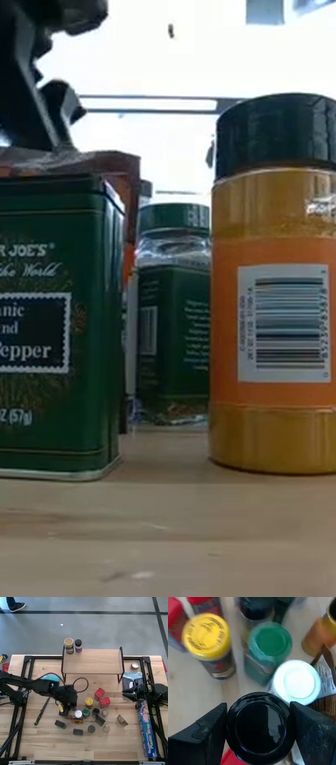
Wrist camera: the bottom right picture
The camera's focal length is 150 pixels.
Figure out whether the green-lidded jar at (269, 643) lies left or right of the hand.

Right

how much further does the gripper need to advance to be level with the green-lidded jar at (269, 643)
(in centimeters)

6.4 cm

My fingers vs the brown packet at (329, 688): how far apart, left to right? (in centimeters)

7.6 cm right

